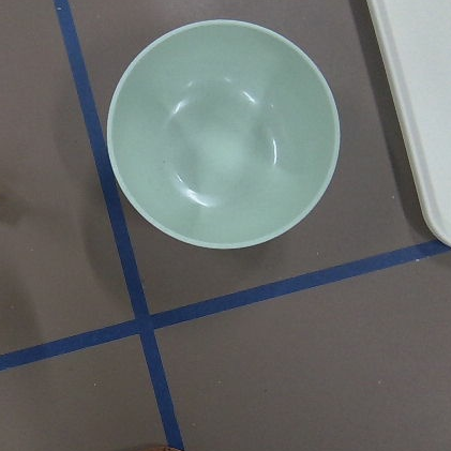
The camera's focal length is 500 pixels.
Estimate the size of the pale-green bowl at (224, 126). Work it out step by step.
Actual size: about 13.3 cm
Edges: (107, 134), (339, 134)
Size in the image = 339 - 107 = 232 px
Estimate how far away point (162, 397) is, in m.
0.33
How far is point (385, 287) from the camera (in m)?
0.34
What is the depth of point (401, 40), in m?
0.34
